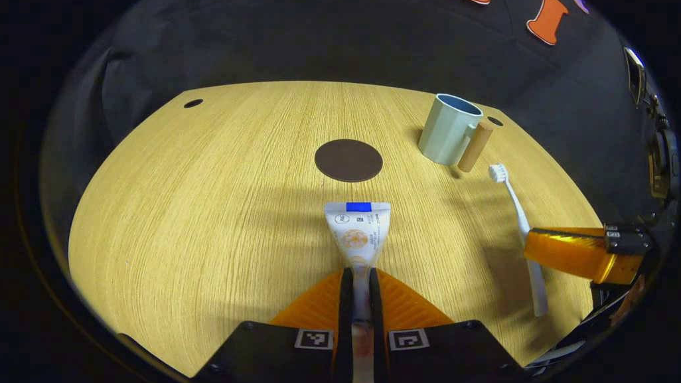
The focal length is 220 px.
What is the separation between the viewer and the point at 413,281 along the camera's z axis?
18.2cm

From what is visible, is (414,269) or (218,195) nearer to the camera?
(414,269)

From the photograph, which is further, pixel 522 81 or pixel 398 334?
pixel 522 81

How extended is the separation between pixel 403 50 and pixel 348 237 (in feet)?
1.937

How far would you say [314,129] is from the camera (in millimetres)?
352

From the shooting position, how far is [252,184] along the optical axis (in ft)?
0.833

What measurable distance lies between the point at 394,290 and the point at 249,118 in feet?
1.337

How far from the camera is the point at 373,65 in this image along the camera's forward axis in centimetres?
49.8

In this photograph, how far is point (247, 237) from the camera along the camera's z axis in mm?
203

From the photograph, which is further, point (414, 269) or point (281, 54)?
point (281, 54)

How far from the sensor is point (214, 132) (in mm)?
334

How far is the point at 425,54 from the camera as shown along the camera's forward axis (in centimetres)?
44.7

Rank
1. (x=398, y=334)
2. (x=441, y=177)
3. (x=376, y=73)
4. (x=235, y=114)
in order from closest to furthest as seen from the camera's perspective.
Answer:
1. (x=398, y=334)
2. (x=441, y=177)
3. (x=235, y=114)
4. (x=376, y=73)

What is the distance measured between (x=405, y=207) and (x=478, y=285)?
0.459ft

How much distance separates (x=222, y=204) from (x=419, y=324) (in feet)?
0.788

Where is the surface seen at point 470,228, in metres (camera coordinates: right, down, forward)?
(0.163, 0.056, 0.229)

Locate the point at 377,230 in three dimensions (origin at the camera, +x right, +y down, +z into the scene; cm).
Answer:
(2.5, 3.1, 14.2)

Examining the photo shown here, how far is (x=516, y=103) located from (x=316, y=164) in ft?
2.373

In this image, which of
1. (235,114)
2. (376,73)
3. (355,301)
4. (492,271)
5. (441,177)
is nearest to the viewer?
(355,301)

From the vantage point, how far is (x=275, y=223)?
218mm

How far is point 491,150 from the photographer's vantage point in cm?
36.5

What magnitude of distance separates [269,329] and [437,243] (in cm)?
20.2

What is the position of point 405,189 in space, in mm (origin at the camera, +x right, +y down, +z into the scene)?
(85, -3, 268)
